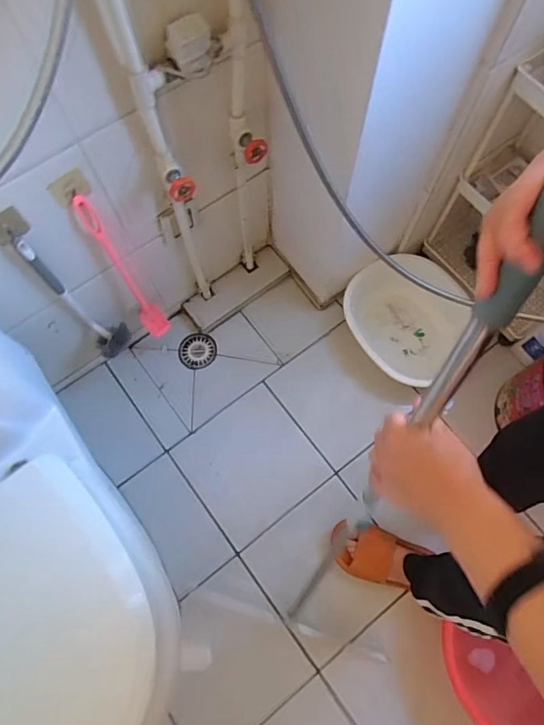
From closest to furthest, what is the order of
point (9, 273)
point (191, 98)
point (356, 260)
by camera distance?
point (191, 98)
point (9, 273)
point (356, 260)

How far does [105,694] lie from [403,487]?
0.560 metres

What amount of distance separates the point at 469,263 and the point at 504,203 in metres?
1.072

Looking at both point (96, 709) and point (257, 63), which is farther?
point (257, 63)

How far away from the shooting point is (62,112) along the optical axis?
647mm

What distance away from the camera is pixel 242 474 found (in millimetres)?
1177

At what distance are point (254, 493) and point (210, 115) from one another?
840 mm

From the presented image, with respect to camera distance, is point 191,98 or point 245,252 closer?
point 191,98

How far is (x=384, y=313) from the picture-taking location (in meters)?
1.287

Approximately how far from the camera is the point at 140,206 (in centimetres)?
88.2

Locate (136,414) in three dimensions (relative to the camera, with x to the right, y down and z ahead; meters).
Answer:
(-0.355, 0.136, 1.217)

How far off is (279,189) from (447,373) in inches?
32.64

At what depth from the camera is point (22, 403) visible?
0.761 metres

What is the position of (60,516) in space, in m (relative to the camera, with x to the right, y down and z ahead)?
(-0.344, 0.251, 0.759)

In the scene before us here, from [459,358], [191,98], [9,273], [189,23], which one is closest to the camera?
[459,358]

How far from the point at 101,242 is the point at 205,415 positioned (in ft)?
1.745

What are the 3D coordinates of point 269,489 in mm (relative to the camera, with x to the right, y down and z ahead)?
(-7, 318, 1162)

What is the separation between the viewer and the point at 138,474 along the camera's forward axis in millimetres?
1162

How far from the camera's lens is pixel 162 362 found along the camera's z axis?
4.158ft

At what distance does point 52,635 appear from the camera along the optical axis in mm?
697

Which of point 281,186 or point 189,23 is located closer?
point 189,23

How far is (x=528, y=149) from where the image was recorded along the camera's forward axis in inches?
41.85

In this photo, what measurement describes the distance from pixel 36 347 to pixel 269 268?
2.082 feet
